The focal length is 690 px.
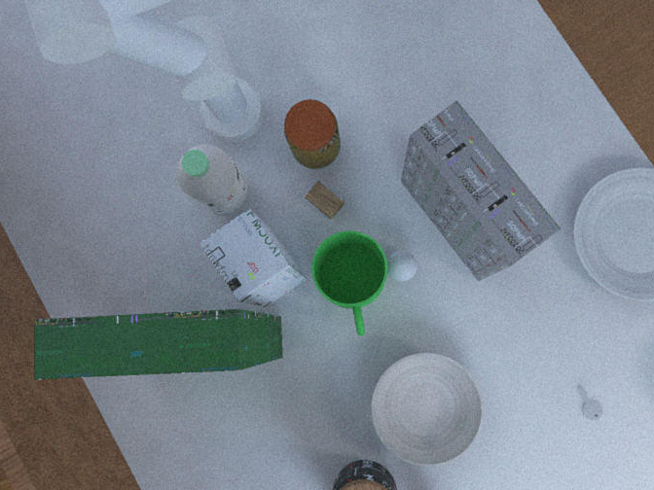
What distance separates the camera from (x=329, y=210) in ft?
3.015

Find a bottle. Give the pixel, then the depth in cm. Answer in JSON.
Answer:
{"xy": [212, 180], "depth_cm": 81.2}

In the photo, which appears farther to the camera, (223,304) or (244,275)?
(223,304)

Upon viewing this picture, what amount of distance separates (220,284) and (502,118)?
17.48 inches

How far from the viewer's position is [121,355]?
24.51 inches

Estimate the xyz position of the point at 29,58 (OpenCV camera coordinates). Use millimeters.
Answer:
(-431, -270, 991)

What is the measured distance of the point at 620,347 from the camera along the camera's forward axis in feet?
2.914

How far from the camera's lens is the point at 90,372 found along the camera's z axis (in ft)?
2.042

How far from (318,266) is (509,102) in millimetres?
343

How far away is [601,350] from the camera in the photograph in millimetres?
889

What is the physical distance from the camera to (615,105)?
1.814 meters

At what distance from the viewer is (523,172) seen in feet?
3.032

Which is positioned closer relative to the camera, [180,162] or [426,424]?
[180,162]

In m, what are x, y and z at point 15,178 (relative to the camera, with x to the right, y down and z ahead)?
(-0.443, -0.095, 0.969)

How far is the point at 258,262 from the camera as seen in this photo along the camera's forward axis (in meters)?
0.735

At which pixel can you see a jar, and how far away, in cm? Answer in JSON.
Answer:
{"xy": [312, 133], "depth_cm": 84.3}

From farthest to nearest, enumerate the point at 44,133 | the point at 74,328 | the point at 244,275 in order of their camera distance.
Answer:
the point at 44,133 → the point at 244,275 → the point at 74,328

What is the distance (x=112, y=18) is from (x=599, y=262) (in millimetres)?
651

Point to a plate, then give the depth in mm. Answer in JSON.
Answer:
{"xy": [643, 234], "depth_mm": 900}

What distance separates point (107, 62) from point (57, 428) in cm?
51.1

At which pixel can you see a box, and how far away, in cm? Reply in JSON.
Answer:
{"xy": [252, 261], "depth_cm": 73.6}
